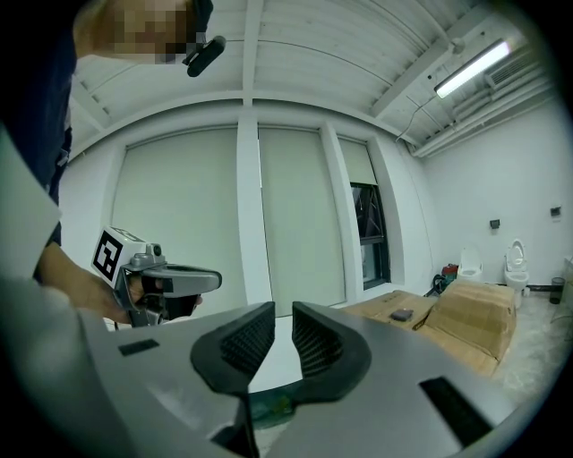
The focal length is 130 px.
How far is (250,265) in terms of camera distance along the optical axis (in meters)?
1.018

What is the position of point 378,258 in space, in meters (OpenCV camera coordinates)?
(1.322, 0.356, 1.719)

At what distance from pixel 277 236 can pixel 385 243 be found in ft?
4.933

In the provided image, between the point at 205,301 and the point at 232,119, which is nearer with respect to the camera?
the point at 205,301

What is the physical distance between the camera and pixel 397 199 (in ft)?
4.663

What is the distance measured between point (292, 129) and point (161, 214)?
1.686 meters

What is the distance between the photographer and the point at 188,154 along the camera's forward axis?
1.103 m

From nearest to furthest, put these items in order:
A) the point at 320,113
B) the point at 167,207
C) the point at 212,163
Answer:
the point at 167,207 → the point at 212,163 → the point at 320,113

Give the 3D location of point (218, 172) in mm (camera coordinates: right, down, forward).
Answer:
(-656, -595, 1167)

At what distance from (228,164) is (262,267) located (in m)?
1.047

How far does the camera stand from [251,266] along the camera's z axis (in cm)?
102.0

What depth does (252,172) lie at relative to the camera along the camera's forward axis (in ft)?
3.584

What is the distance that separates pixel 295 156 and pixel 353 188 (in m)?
0.882

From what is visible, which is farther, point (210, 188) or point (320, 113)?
point (320, 113)

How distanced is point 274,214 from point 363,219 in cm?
127.0

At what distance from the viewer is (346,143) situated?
1.583 m

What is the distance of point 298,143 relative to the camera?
1.376m

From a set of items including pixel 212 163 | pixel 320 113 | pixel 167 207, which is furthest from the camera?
pixel 320 113

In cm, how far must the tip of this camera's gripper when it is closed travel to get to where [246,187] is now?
110.7

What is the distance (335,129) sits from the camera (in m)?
1.454

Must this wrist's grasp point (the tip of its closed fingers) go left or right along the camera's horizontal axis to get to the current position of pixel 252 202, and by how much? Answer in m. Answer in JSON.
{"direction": "left", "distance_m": 0.275}

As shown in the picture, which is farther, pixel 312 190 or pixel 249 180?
pixel 312 190

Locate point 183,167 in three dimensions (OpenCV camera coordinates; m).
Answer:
(-1.027, -0.660, 1.085)

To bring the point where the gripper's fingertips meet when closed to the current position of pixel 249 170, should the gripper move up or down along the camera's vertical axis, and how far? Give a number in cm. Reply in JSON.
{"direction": "up", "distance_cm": 60.1}

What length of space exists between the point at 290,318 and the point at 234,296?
527mm

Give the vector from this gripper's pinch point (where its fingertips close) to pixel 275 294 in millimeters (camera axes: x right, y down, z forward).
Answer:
(-94, 496, 1040)

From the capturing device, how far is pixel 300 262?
48.57 inches
